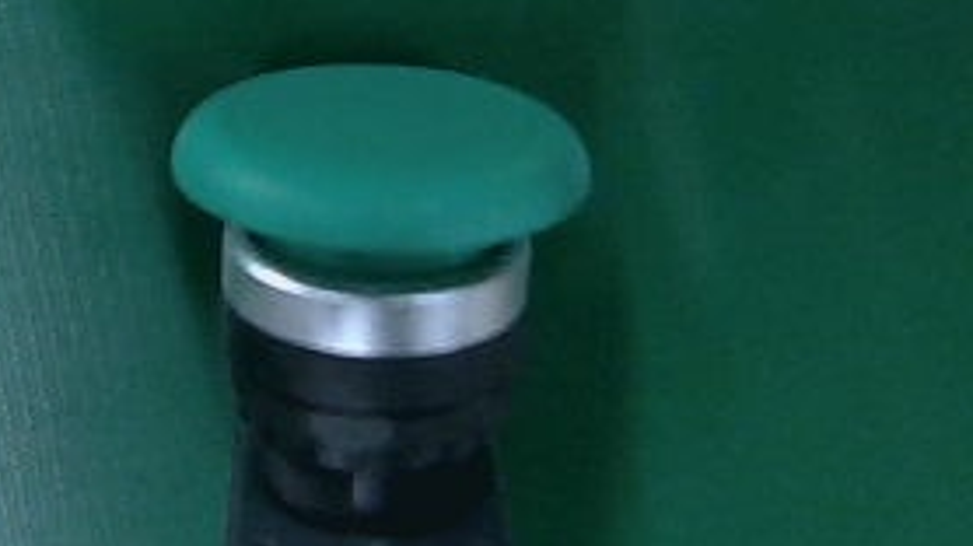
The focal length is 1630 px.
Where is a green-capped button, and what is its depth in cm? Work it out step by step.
Pixel: (369, 166)
Endpoints: (173, 169), (586, 169)
Span in the image = 586 - 173 = 413 px
Real span ≈ 4.2 cm
Depth = focal length · real span / span in the image = 1630 · 4.2 / 413 = 16.6 cm
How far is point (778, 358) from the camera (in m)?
0.179
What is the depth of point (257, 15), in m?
0.169
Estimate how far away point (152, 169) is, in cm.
17.3
